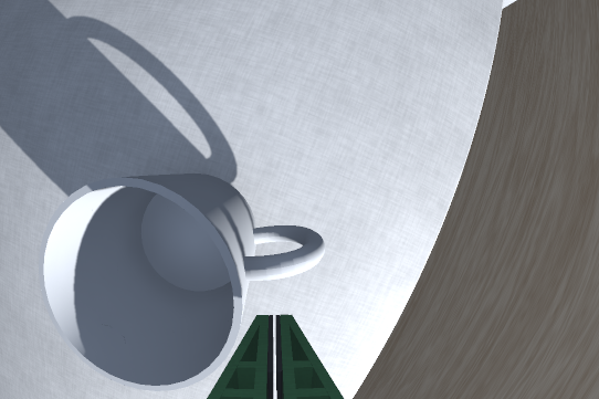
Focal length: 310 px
Do the fingers need to come up or go down in the wrist cam's view to aim at pixel <289, 168>?
(a) down
(b) up
b
find the forward offset of the mug from the fingertips along the gripper's pointing direction
(a) 3 centimeters
(b) 4 centimeters
(c) 7 centimeters
(d) 12 centimeters
d
how far till the fingertips are even with pixel <468, 147>
(a) 19 centimeters
(b) 13 centimeters
b
Is the target, the mug, left or right of where the fingers are?
(a) right
(b) left
b
How much should the claw move across and up or down to aim at pixel <468, 147>?
(a) right: 15 centimeters / down: 7 centimeters
(b) left: 15 centimeters / up: 7 centimeters
(c) right: 15 centimeters / up: 7 centimeters
(d) left: 15 centimeters / down: 7 centimeters
c
camera view, up or down, to get the fingers pointed at pixel <274, 348>
(a) up
(b) down
b
